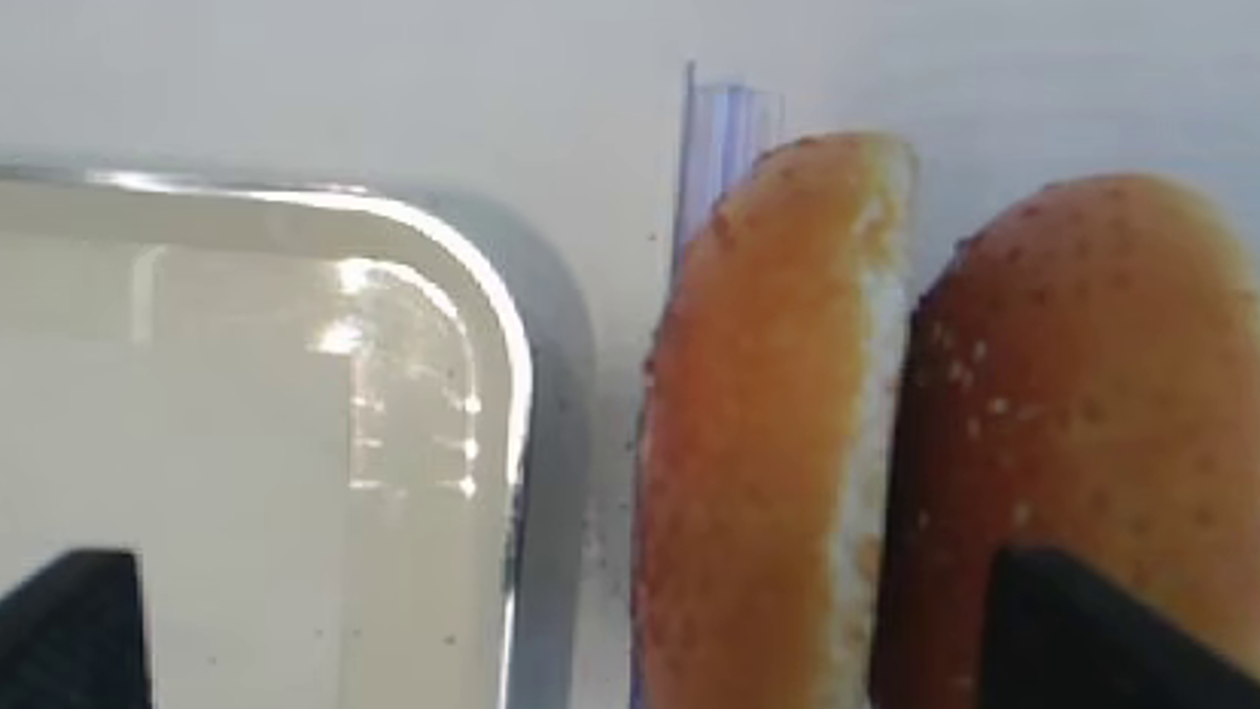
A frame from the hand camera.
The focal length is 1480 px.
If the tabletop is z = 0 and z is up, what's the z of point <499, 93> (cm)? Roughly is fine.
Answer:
0
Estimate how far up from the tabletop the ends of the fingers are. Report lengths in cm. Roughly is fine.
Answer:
12
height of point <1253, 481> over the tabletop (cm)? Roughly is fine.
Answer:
10
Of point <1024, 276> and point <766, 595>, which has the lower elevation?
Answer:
point <1024, 276>
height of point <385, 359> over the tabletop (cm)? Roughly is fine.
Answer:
0
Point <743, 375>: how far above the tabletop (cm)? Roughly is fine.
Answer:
9
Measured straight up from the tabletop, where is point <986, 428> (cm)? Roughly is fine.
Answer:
8
